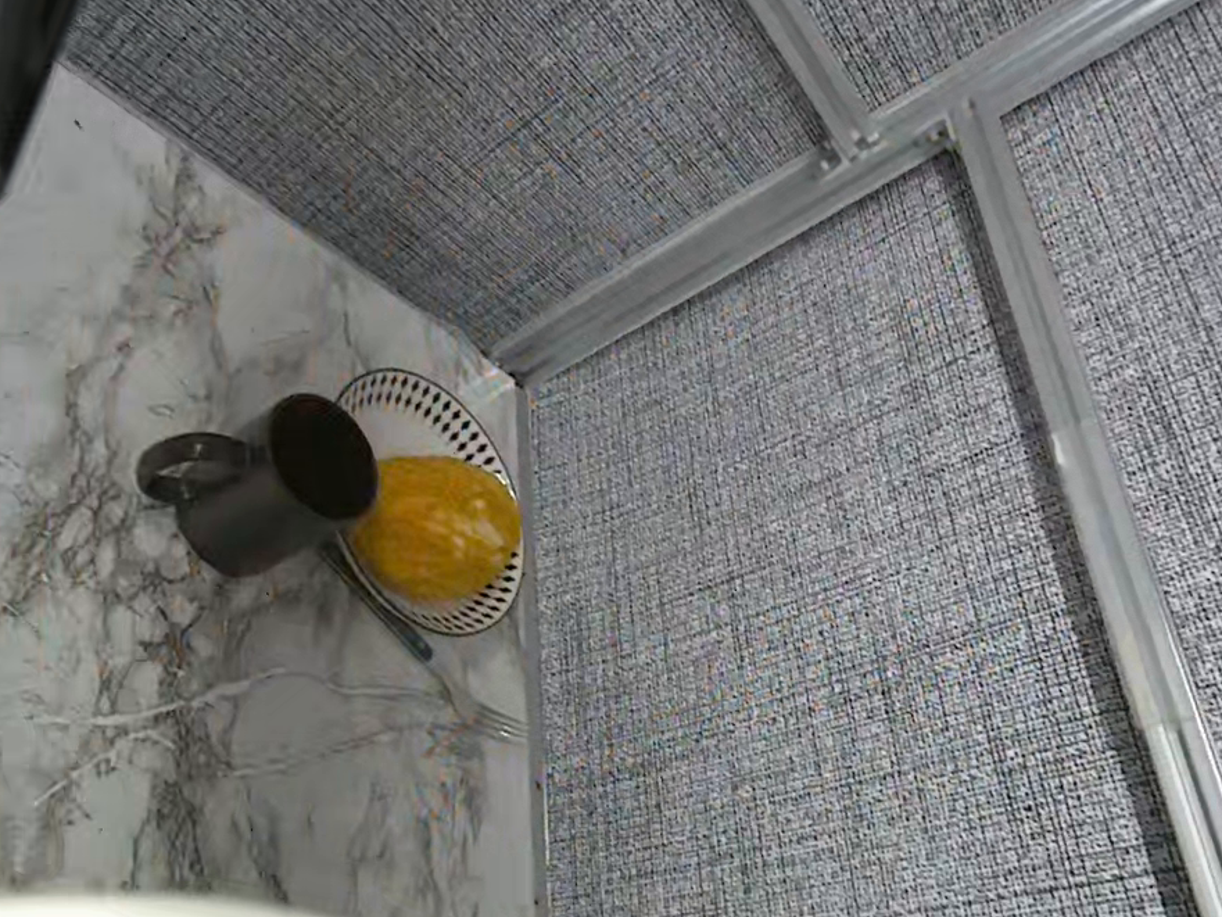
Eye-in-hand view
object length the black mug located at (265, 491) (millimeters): 122
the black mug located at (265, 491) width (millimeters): 73
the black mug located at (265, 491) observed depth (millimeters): 540
